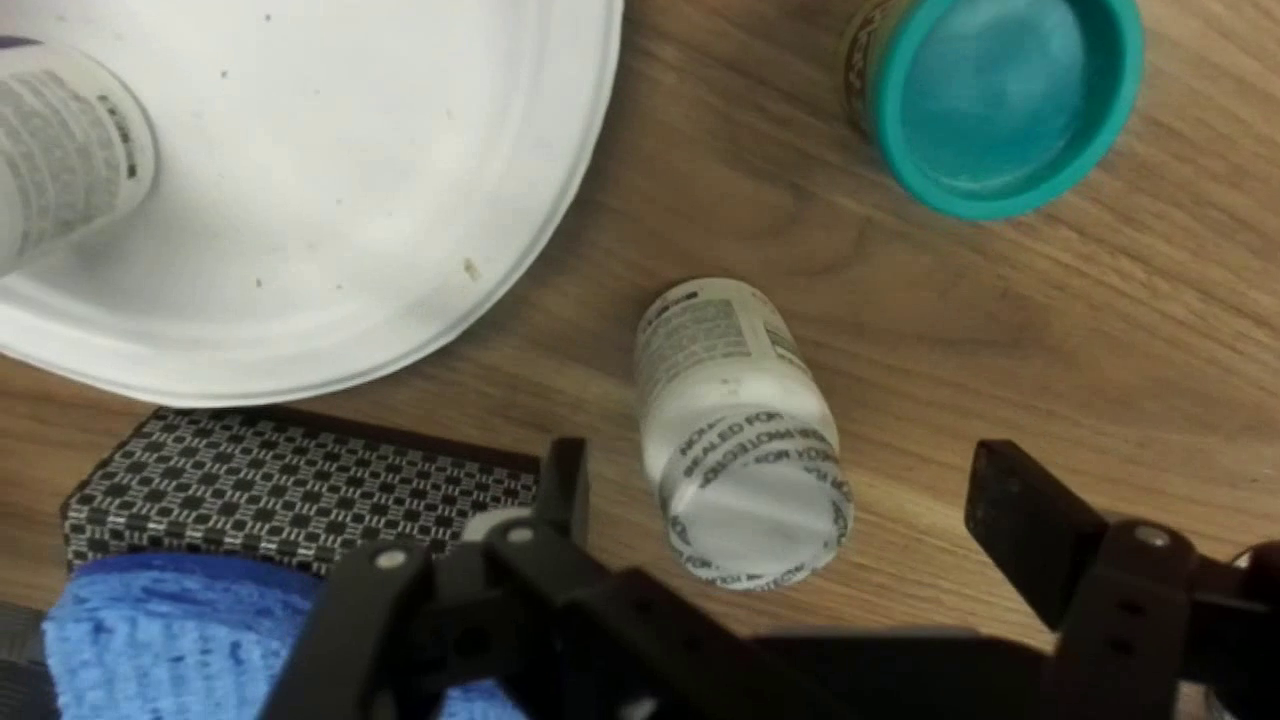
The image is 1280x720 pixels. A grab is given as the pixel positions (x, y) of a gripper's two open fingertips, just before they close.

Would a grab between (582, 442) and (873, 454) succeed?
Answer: Yes

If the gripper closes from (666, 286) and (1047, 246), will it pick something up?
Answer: No

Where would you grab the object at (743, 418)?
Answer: [[605, 468], [873, 398]]

